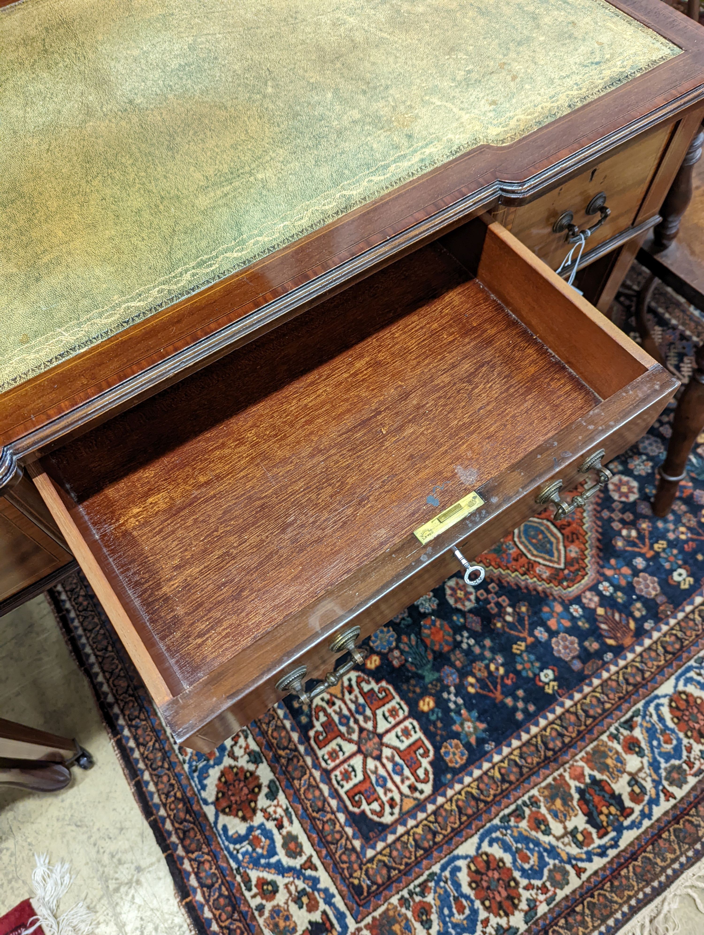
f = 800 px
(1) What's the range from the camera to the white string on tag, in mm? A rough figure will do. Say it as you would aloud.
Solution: Nine hundred twenty-eight millimetres
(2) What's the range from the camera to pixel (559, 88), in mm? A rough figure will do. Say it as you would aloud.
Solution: Eight hundred six millimetres
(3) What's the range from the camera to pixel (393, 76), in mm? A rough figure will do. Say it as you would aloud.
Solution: Eight hundred seventeen millimetres
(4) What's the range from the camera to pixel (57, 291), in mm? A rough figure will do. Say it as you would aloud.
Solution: Seven hundred six millimetres
